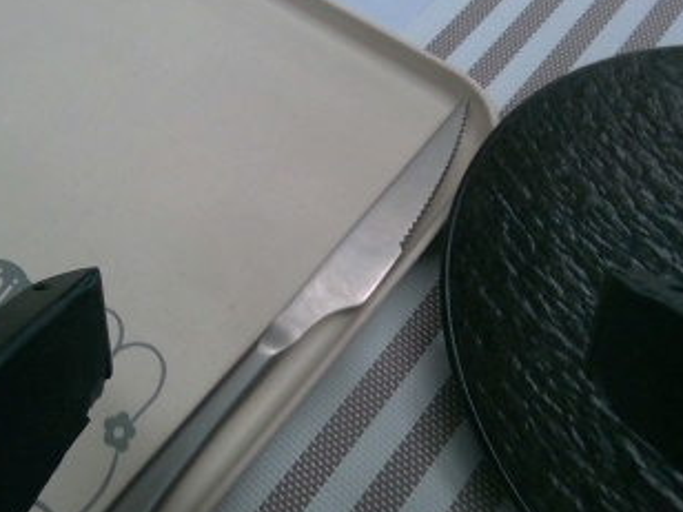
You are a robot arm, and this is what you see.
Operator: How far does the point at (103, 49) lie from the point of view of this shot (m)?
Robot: 0.220 meters
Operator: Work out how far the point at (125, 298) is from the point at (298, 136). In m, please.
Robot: 0.096 meters
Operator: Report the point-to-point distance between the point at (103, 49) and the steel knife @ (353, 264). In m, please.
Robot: 0.161 meters
